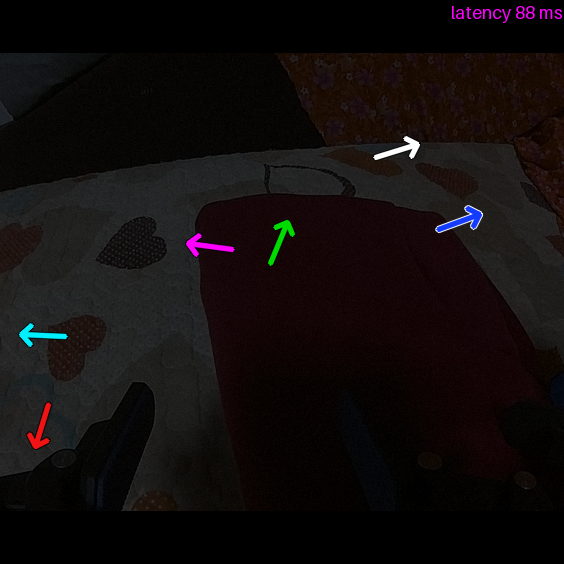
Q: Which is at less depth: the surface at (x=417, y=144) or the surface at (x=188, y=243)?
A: surface at (x=188, y=243)
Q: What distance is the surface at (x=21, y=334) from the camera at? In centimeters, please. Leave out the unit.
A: 24.2
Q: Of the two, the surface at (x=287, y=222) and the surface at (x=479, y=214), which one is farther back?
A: surface at (x=479, y=214)
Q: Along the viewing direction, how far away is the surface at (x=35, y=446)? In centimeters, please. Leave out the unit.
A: 17.5
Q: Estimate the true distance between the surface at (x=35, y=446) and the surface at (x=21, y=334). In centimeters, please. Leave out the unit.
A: 11.3
